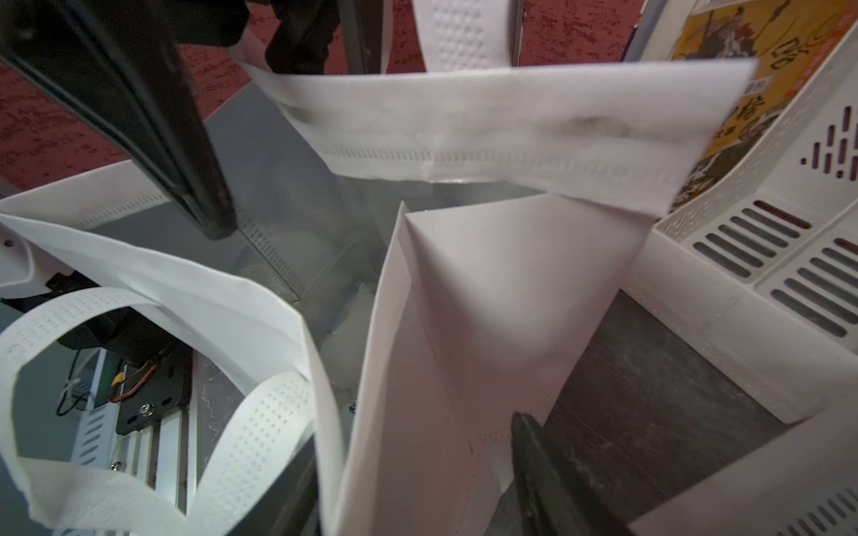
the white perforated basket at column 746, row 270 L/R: right
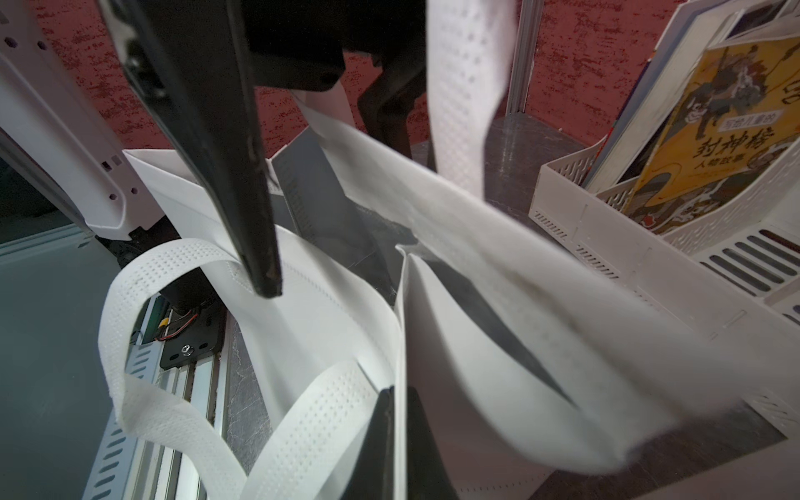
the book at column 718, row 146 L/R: right
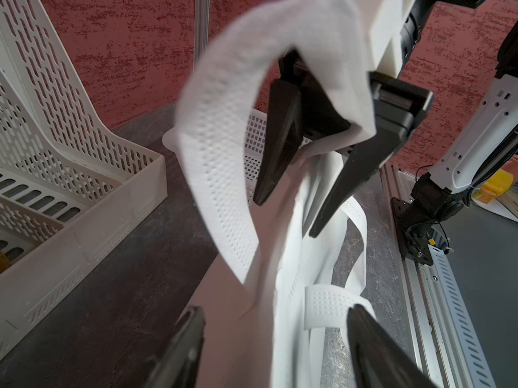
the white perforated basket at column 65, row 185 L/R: left
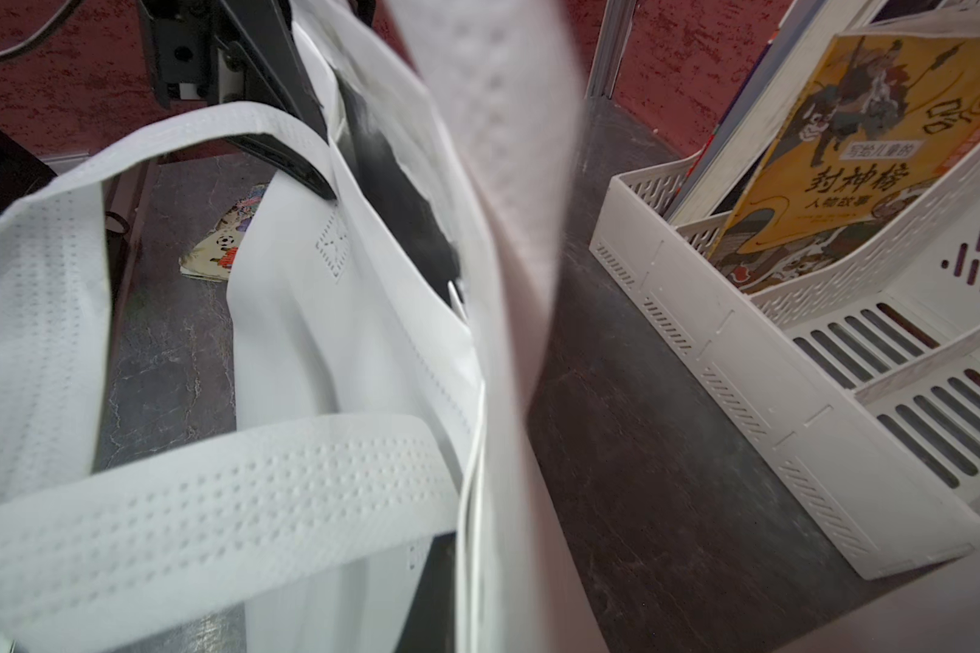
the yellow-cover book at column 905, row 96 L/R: right
